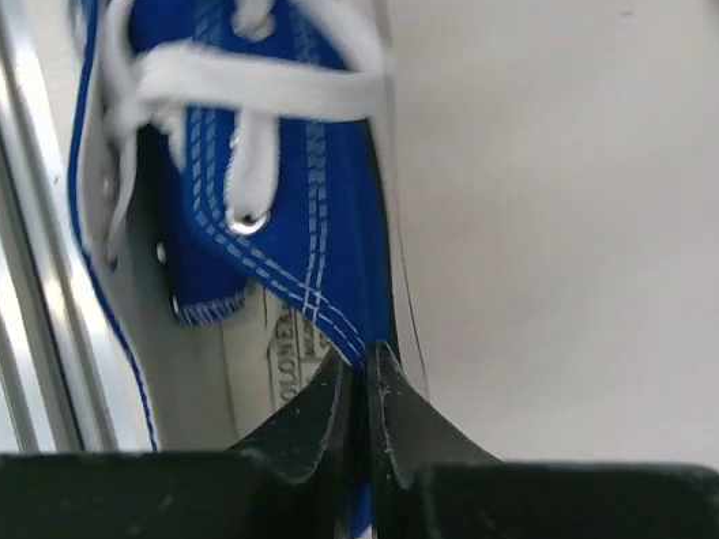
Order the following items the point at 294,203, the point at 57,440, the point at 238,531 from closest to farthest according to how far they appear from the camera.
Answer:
the point at 238,531
the point at 294,203
the point at 57,440

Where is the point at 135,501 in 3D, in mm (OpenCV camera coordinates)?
(-14, 14, 32)

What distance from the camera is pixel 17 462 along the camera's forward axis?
34mm

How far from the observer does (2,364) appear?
29.1 cm

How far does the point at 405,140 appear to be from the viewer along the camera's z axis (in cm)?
30.2

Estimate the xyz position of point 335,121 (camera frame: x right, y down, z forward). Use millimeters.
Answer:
(-6, -37, 136)

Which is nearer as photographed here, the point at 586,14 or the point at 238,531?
the point at 238,531

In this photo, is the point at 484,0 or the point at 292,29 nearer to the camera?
the point at 292,29

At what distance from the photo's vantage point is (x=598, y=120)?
306mm

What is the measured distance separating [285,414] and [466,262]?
224 millimetres

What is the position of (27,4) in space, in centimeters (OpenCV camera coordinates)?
(-18.3, -14.6, 30.0)

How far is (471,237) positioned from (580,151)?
0.08m

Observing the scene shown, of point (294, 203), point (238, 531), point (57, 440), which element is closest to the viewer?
point (238, 531)

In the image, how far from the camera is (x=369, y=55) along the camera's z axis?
0.450 ft

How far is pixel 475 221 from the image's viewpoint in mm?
302

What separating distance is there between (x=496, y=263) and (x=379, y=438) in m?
0.23

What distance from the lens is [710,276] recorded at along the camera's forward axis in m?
0.30

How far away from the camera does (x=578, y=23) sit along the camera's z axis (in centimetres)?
30.8

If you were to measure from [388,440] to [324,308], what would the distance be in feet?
0.19

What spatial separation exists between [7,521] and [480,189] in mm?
292

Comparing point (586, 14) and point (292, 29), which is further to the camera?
point (586, 14)

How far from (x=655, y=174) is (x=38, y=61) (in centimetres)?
35.5

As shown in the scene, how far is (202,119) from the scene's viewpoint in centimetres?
14.0
